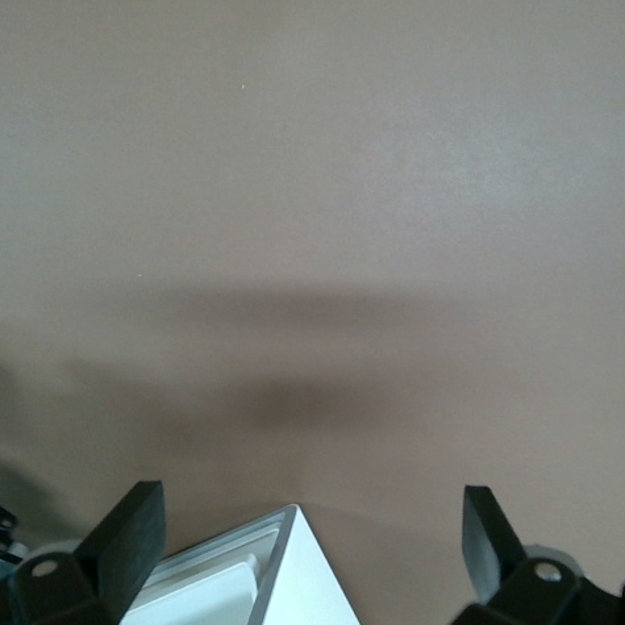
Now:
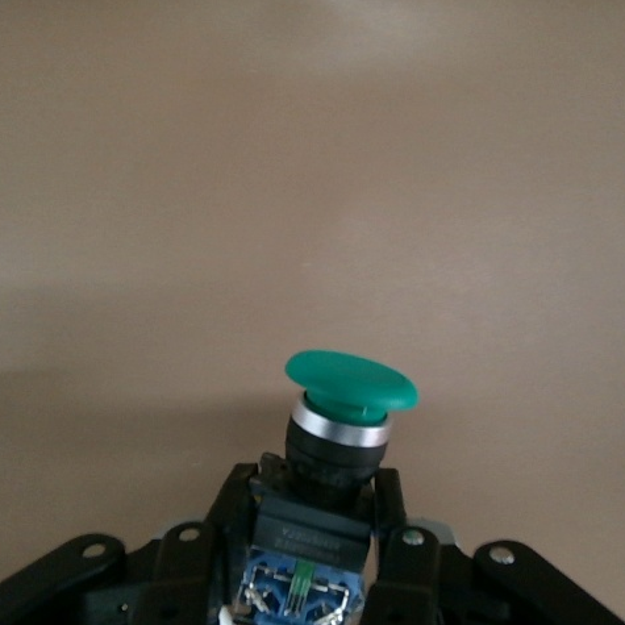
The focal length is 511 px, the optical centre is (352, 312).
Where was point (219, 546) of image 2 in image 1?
on the gripper
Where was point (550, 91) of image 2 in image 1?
out of view
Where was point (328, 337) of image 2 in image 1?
[258, 162]
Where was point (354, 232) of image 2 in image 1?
[287, 55]
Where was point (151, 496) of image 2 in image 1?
[96, 302]
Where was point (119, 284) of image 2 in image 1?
[54, 98]
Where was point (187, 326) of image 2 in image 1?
[123, 145]
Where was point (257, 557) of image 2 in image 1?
moved
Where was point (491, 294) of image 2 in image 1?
[417, 128]
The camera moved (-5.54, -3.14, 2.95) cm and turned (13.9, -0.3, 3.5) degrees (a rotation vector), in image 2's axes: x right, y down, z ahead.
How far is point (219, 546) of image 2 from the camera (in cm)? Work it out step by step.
Match in image 1: it moves with the camera, so can't triangulate
Depth by eye ≈ 11.9 cm
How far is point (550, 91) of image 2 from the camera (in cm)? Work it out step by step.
Match in image 1: out of view, so can't triangulate
Depth by eye ≈ 37.3 cm
